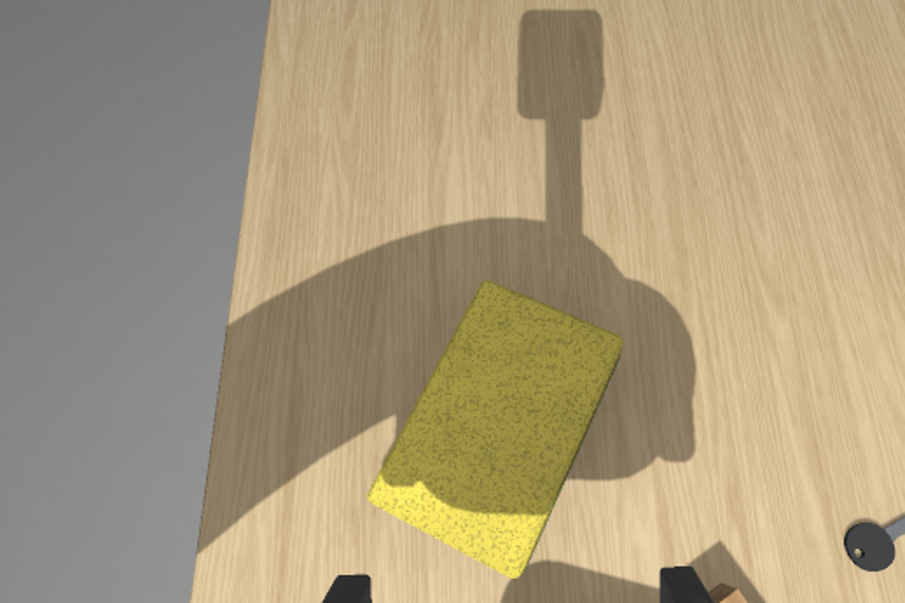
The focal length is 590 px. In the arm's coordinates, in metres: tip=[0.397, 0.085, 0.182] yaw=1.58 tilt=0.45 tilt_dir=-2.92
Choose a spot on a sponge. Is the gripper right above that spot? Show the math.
Sponge: pixel (498, 427)
Spot straight below the gripper: (537, 575)
Offset right in the image ≈ -0.014 m
Offset up in the image ≈ 0.061 m
Image right, in the arm's axes = (cos(yaw), sin(yaw)) = (cos(1.58), sin(1.58)) = (-0.009, 1.000)
Image up, in the arm's axes = (-sin(yaw), cos(yaw)) = (-1.000, -0.009)
Move = offset right × image right + offset up × image up = -0.014 × (-0.009, 1.000) + 0.061 × (-1.000, -0.009) = (-0.061, -0.015) m
New position = tip + move = (0.397, 0.085) + (-0.061, -0.015) = (0.336, 0.070) m
Length of the move = √((-0.061)² + (-0.015)²) = 0.063 m
Lined up (within 0.02 m)? 0.063 ≥ 0.02, so no
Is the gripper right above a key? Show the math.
Key: pixel (883, 539)
Spot straight below the gripper: (537, 575)
Offset right in the image ≈ 0.149 m
Offset up in the image ≈ 0.013 m
Image right, in the arm's axes = (cos(yaw), sin(yaw)) = (cos(1.58), sin(1.58)) = (-0.009, 1.000)
Image up, in the arm's axes = (-sin(yaw), cos(yaw)) = (-1.000, -0.009)
Move = offset right × image right + offset up × image up = 0.149 × (-0.009, 1.000) + 0.013 × (-1.000, -0.009) = (-0.014, 0.149) m
New position = tip + move = (0.397, 0.085) + (-0.014, 0.149) = (0.383, 0.234) m
Length of the move = √((-0.014)² + 0.149²) = 0.150 m
Lined up (within 0.02 m)? 0.150 ≥ 0.02, so no
